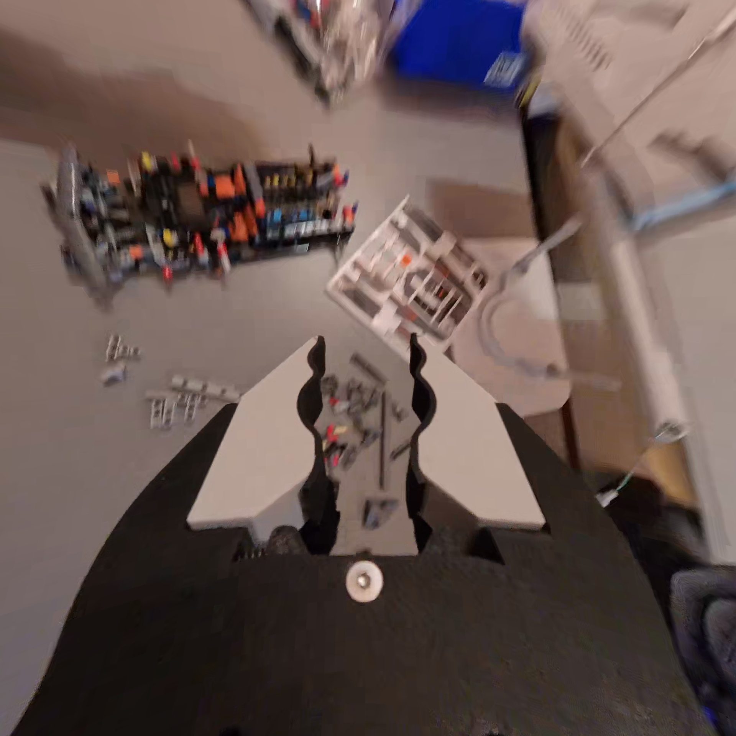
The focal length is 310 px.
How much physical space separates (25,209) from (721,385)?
0.533m

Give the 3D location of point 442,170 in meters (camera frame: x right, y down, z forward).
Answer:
(0.093, -0.247, 0.385)

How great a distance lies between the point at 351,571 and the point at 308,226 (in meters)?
0.308

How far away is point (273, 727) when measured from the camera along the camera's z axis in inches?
1.44

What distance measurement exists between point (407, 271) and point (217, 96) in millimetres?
259

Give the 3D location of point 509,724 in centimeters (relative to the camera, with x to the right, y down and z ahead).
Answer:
(1.7, 4.3, 3.7)

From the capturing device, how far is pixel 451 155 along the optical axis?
1.284 ft

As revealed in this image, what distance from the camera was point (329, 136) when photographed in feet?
1.129

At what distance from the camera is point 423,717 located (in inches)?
1.47

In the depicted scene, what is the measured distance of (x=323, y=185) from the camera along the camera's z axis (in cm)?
30.7

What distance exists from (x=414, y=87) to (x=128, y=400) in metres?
0.474

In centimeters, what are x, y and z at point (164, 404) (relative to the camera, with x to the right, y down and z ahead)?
(-17.8, 3.2, 27.0)

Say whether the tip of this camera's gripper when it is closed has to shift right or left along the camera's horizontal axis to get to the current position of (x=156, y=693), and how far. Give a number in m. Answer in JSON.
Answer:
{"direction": "left", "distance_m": 0.027}

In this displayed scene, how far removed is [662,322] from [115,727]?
0.963 feet

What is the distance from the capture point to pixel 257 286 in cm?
30.7

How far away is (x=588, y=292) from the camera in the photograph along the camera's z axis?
0.442m

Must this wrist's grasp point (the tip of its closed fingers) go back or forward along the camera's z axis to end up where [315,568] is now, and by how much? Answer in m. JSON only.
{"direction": "back", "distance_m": 0.102}

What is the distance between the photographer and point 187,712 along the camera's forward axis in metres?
0.038

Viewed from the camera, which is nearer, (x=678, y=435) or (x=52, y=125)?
(x=678, y=435)

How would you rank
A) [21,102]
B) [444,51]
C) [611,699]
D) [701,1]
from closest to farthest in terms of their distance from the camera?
[611,699] → [701,1] → [21,102] → [444,51]

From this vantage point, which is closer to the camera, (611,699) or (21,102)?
(611,699)

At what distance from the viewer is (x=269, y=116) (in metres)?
0.325

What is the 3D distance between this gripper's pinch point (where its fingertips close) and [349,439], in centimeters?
19.2

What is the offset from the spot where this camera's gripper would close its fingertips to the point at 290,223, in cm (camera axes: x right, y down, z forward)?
(-7.4, -12.3, 14.3)

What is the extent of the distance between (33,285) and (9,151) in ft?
0.373

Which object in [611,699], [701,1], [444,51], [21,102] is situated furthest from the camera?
[444,51]

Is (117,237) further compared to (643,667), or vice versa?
(117,237)
